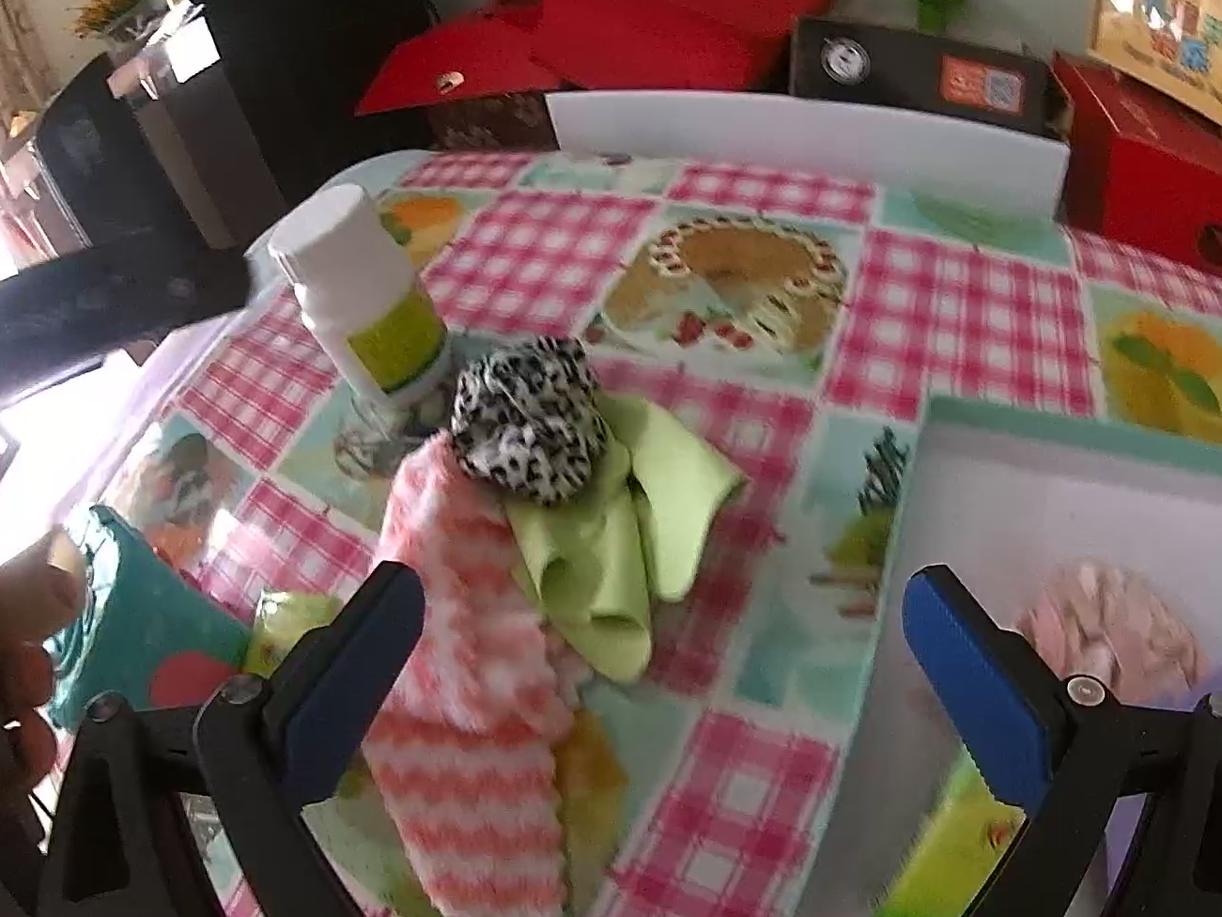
- From the camera, how far is the white board @ column 799, row 140? I need it in cm. Number only.
= 36.8
- From the camera, how far is the light green cloth @ column 621, row 560? I need it in cm. Number only.
= 16.6
- From the camera, how far is the pink-and-white zigzag cloth @ column 470, row 674? I need it in cm. Number only.
= 14.0
- From the camera, how far is the black box @ column 913, row 71? I need it in cm. Number only.
= 31.0
- From the camera, how far is the white tray @ column 1147, row 465? I need it in cm. Number only.
= 16.0
- From the camera, how far is the leopard-print scrunchie @ column 527, row 431? I need it in cm. Number only.
= 18.3
- is the leopard-print scrunchie @ column 527, row 431 thinner than 2.8 centimeters across
Answer yes or no.
= no
